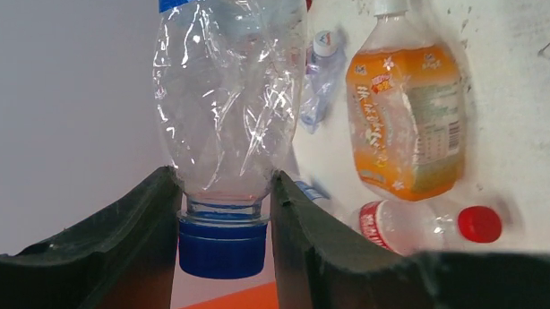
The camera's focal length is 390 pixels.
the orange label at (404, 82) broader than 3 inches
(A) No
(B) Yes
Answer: (B) Yes
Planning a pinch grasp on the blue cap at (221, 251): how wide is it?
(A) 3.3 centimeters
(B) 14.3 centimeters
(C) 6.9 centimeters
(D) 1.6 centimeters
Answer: (D) 1.6 centimeters
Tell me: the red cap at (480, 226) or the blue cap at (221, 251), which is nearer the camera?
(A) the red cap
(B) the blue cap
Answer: (B) the blue cap
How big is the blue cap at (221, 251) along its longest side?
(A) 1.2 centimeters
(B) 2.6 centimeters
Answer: (B) 2.6 centimeters
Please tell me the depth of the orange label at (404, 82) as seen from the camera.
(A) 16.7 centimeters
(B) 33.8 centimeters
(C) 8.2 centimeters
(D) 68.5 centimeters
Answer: (B) 33.8 centimeters
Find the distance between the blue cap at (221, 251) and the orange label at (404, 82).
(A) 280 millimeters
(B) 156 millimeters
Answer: (A) 280 millimeters
